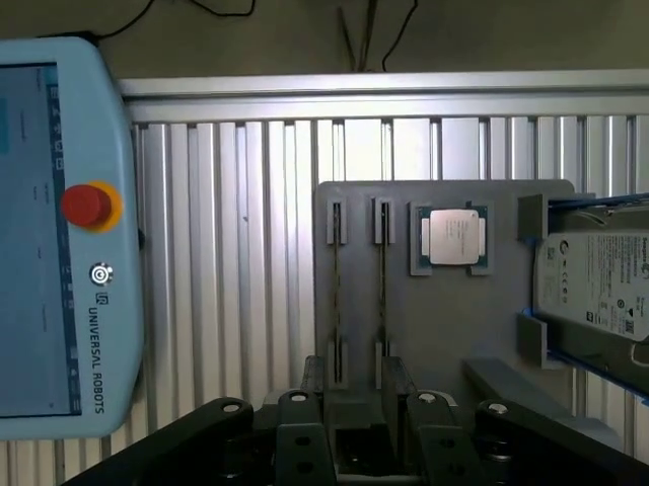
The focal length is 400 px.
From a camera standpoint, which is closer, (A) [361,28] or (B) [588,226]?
(B) [588,226]

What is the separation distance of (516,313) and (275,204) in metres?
0.215

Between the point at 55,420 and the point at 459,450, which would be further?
the point at 55,420

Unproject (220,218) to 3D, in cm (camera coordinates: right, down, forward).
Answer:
(-8.6, -2.4, 33.1)

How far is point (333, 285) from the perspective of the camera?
32.3cm

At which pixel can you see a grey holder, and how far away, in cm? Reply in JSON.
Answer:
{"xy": [477, 334], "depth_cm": 32.0}

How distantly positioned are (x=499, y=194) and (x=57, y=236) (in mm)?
340

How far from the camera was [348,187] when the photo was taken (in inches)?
12.60

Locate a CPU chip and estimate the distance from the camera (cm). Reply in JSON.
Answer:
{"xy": [453, 240], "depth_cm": 30.6}

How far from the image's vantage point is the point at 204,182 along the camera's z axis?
1.083ft

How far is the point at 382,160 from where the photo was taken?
12.93 inches

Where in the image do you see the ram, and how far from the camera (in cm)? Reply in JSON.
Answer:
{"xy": [382, 295], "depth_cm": 31.8}

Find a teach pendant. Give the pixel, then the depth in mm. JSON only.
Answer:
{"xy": [61, 232], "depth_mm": 292}

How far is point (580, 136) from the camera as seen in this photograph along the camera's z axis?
1.083 feet

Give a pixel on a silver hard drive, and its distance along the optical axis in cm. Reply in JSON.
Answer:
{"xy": [597, 285], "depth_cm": 24.1}

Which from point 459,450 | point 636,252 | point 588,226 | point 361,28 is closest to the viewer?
point 459,450

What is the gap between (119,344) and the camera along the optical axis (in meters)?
0.291

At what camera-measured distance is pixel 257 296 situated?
332 mm

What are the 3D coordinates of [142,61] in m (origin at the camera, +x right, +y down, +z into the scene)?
(-0.552, -0.569, 1.205)

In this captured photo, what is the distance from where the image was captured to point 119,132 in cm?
28.8

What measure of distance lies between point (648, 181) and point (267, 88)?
32.4 cm

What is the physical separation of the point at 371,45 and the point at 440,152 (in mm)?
984
